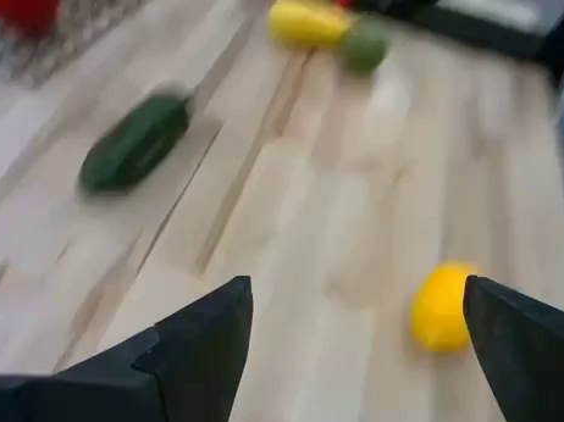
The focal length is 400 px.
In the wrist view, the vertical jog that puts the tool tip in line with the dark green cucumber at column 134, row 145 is 0.3 inches up.
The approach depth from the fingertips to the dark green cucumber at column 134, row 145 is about 8.5 inches.
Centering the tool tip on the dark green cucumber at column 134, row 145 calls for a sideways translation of 6.3 inches left.
